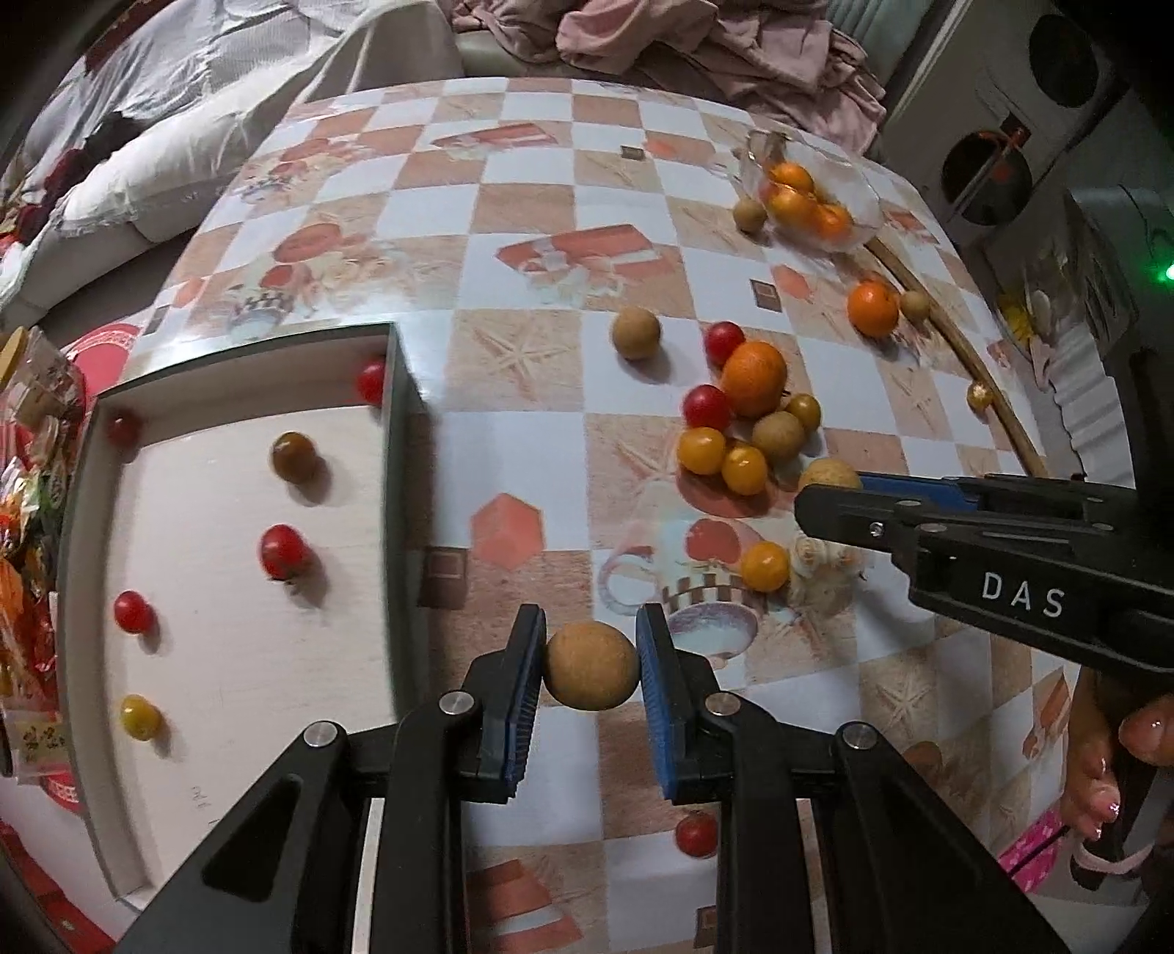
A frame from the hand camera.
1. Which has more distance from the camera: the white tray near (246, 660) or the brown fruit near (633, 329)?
the brown fruit
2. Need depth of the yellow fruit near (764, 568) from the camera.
0.179 m
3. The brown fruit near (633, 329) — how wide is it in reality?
0.024 m
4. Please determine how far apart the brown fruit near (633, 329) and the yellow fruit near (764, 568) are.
0.123 m
